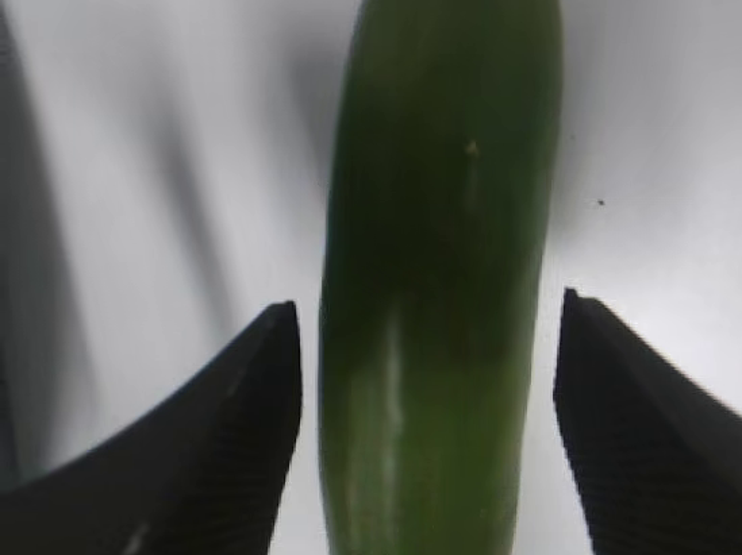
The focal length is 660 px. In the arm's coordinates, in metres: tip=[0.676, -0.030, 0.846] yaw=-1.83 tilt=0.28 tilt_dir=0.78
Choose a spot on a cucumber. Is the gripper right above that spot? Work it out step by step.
Cucumber: pixel (439, 249)
Going straight down, the gripper lands at: (429, 347)
Gap right in the image: about 0.002 m
Gap up in the image: about 0.020 m
Image right, in the arm's axes = (cos(yaw), sin(yaw)) = (cos(-1.83), sin(-1.83)) = (-0.256, -0.967)
Image up, in the arm's axes = (-sin(yaw), cos(yaw)) = (0.967, -0.256)
Move = gap right * image right + gap up * image up = 0.002 * (-0.256, -0.967) + 0.020 * (0.967, -0.256) = (0.019, -0.007) m
Target = tip + move = (0.676, -0.030) + (0.019, -0.007) = (0.695, -0.037) m
Length of the move = sqrt(0.019^2 + (-0.007)^2) = 0.02025 m
Lined up (within 0.02 m)? 0.02025 >= 0.02, so no
